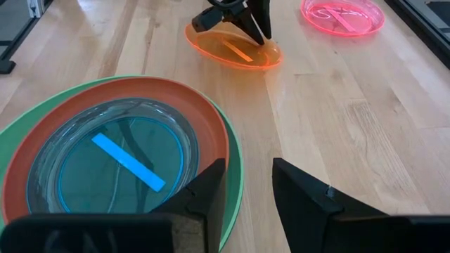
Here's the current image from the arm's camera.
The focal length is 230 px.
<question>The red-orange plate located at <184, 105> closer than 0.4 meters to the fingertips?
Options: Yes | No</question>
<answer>Yes</answer>
